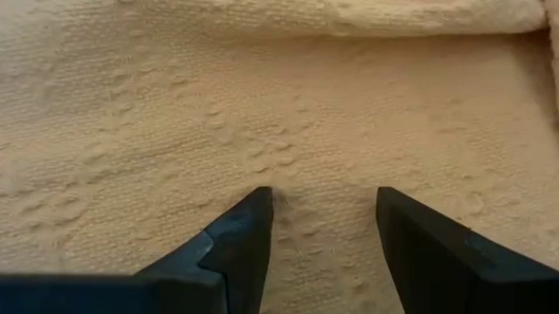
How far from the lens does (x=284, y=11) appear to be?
0.379ft

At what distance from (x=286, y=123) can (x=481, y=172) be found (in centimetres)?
7.1

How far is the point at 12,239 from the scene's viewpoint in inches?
3.86

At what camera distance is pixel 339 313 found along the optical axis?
104 millimetres

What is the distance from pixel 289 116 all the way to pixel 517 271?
3.10 inches

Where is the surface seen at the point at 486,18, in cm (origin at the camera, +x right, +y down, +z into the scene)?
(7.6, -5.1, 12.1)

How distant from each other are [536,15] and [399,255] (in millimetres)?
108

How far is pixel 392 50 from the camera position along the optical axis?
0.129m

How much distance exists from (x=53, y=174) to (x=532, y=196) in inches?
6.20

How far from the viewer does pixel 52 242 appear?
99 millimetres

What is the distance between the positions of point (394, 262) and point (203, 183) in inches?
2.39

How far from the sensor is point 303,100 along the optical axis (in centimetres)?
12.1

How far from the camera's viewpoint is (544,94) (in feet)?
0.425

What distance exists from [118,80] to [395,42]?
0.101m

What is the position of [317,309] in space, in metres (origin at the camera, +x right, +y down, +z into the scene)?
(0.012, 0.046, 0.104)

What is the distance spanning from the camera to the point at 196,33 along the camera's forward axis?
11.8 cm

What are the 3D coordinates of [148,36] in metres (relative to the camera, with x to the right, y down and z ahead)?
(-0.044, -0.041, 0.116)

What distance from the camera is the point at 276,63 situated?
12.3cm
